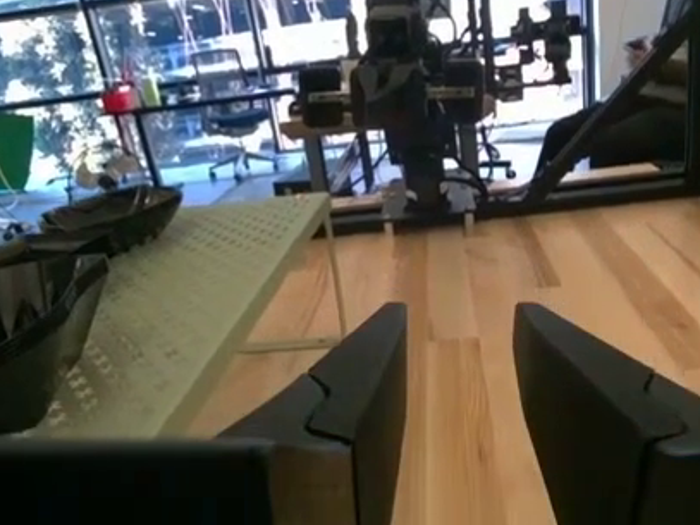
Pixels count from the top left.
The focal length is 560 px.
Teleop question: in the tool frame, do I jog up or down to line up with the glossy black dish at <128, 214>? Down.
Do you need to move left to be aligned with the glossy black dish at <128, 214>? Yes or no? Yes.
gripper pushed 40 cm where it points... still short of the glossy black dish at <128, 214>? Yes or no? No.
